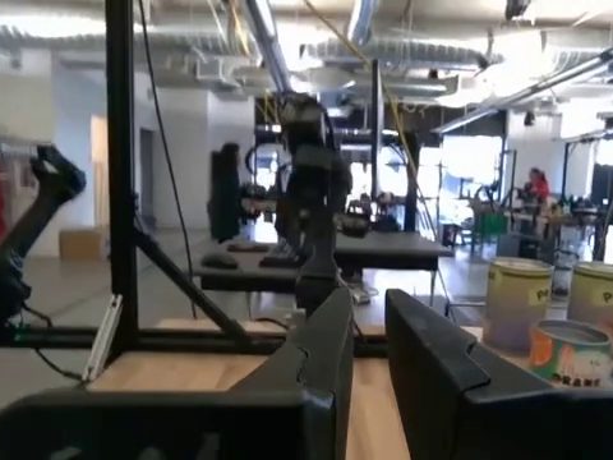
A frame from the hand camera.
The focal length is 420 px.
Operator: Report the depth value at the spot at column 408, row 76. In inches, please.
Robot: 193.4 inches
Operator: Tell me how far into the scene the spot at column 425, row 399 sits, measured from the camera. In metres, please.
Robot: 0.073 metres
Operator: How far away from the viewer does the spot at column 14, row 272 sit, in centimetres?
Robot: 77.5 centimetres
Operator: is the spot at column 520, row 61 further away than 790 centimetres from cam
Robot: no
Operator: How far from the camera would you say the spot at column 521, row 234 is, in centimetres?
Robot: 482.7 centimetres
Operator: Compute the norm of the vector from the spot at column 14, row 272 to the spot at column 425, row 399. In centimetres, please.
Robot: 89.0 centimetres
